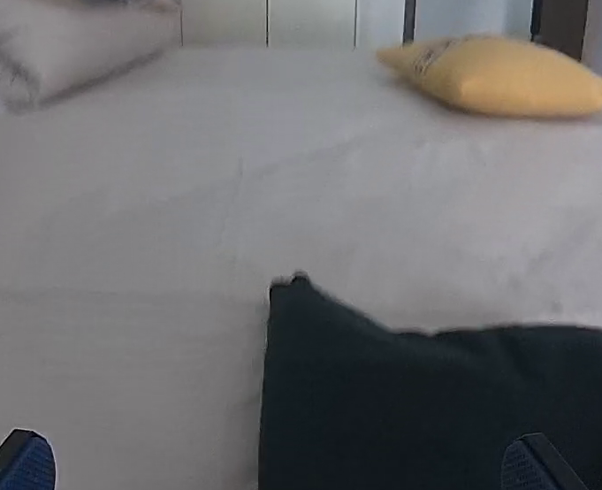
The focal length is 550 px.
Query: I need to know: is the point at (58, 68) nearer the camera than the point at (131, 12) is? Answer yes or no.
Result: Yes
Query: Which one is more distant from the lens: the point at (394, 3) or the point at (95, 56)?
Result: The point at (394, 3)
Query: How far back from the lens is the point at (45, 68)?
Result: 105 centimetres
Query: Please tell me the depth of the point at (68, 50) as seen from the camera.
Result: 109 centimetres
